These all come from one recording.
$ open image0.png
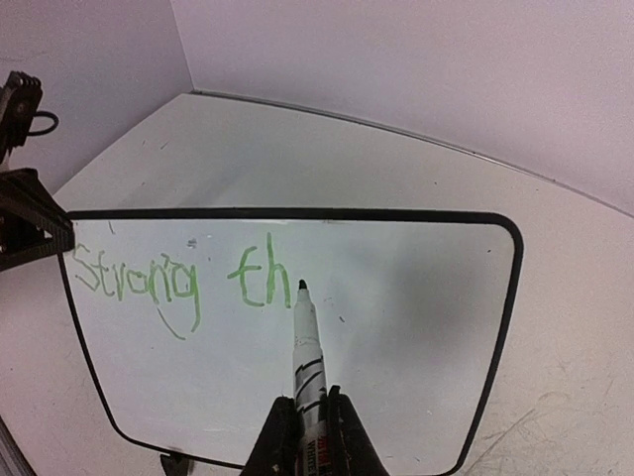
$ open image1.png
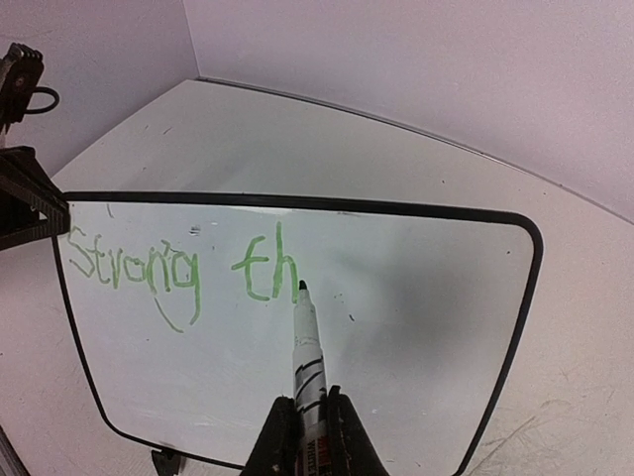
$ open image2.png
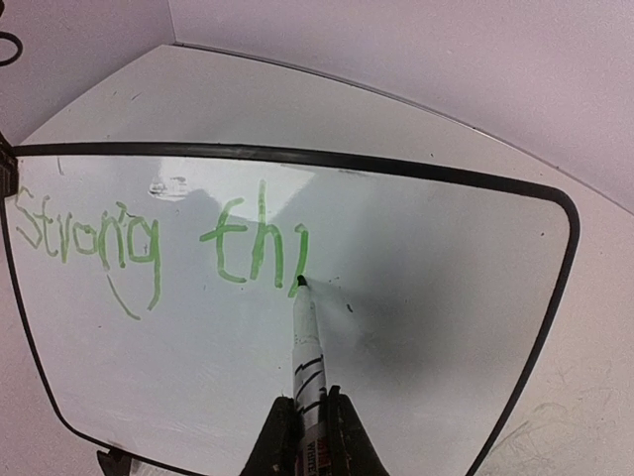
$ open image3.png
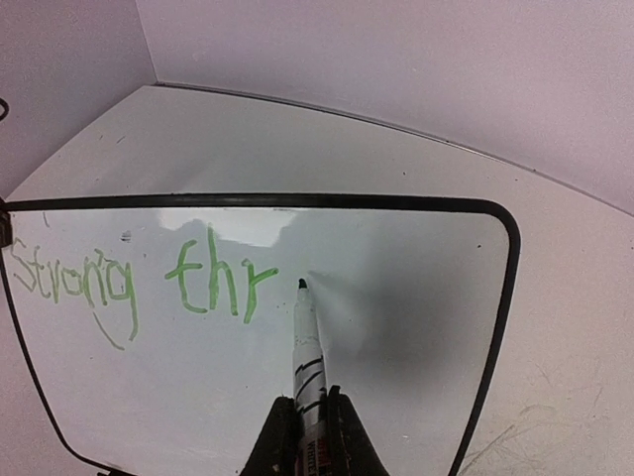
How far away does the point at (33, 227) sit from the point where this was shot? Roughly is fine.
15 cm
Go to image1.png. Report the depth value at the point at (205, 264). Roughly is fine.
18 cm
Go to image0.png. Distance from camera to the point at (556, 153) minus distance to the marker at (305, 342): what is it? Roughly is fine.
34 cm
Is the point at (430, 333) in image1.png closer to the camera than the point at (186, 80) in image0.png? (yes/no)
Yes
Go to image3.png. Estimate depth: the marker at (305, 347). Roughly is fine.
11 cm
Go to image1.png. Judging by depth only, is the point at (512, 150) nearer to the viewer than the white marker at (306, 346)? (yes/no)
No
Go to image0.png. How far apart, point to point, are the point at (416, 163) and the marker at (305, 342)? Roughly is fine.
45 cm
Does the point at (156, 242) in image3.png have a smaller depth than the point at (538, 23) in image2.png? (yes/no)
Yes
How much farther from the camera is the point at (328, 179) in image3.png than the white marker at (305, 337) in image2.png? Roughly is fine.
33 cm
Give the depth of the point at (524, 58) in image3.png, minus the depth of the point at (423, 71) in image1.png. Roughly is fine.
-14 cm
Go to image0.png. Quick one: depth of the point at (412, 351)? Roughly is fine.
19 cm
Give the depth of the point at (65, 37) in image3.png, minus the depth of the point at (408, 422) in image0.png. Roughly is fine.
28 cm
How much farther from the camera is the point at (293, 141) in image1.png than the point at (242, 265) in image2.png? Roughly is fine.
40 cm
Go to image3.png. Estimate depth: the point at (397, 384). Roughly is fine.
16 cm
